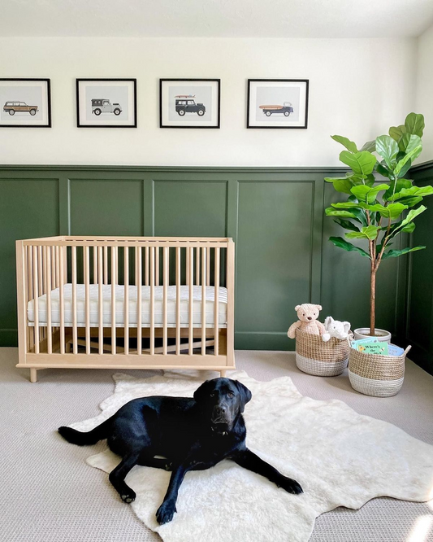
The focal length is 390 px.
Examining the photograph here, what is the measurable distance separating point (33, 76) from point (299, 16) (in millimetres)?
1944

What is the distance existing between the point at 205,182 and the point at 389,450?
2082mm

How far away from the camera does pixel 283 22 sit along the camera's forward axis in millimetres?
2611

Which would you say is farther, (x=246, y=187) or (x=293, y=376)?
(x=246, y=187)

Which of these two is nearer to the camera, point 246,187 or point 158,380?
point 158,380

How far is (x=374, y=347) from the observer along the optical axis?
7.29ft

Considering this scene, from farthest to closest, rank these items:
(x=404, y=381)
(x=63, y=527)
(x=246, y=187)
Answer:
(x=246, y=187) → (x=404, y=381) → (x=63, y=527)

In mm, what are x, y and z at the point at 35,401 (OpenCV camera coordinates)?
(-955, 687, 2031)

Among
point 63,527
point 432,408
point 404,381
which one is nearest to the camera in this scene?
point 63,527

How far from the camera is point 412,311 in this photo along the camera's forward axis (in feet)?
9.25

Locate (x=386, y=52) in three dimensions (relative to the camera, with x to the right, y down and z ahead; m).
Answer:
(1.24, -1.60, 2.82)

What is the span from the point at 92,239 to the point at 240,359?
140cm

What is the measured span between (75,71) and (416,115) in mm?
2387

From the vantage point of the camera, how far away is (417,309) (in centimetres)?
274

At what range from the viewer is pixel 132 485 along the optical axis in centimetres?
136

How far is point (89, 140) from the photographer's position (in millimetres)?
2904

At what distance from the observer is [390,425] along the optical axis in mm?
1796

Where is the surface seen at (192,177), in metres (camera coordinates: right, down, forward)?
(-0.18, -0.70, 2.89)

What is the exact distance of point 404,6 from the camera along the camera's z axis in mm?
2404

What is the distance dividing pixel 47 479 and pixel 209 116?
2464 millimetres

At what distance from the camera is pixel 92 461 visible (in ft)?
4.89

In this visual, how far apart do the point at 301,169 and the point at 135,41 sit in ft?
5.06

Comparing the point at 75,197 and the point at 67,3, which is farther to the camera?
the point at 75,197
